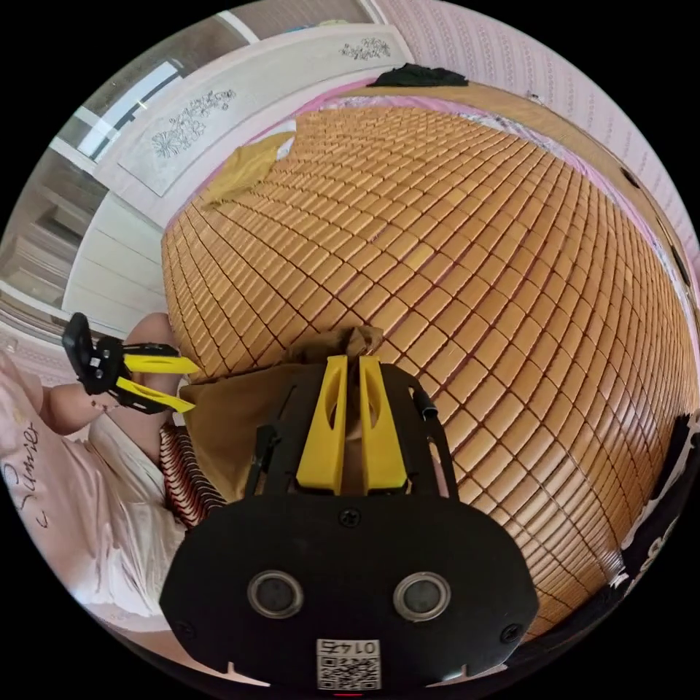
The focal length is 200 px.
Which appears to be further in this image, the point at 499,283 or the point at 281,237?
the point at 281,237

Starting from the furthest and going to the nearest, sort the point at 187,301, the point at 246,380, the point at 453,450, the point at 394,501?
the point at 187,301 → the point at 246,380 → the point at 453,450 → the point at 394,501

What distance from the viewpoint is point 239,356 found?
255mm

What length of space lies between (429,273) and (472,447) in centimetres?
18.5

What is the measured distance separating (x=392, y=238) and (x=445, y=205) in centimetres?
9.7

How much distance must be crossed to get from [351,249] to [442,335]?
15.5 cm

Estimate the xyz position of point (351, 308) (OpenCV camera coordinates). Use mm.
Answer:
(-1, -54, 223)

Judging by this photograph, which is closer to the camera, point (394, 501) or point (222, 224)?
point (394, 501)

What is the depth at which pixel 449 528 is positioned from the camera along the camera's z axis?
39 mm

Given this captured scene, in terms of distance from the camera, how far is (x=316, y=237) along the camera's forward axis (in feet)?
0.858

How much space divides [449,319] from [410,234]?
12.1 cm

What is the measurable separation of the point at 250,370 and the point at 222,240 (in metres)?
0.313

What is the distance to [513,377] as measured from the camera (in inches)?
6.40

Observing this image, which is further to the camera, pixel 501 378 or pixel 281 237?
pixel 281 237

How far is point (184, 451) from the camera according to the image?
12.91 inches

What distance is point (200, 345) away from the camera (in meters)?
0.290

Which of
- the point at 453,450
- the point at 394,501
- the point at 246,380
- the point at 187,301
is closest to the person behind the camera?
the point at 394,501

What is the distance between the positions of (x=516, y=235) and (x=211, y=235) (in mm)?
593

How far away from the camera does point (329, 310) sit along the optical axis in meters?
0.230

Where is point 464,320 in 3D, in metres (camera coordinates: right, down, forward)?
(0.114, -0.037, 0.188)

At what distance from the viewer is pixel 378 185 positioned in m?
0.253

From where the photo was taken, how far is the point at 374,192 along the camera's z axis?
252 millimetres

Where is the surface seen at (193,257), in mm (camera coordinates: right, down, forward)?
(-388, -244, 375)
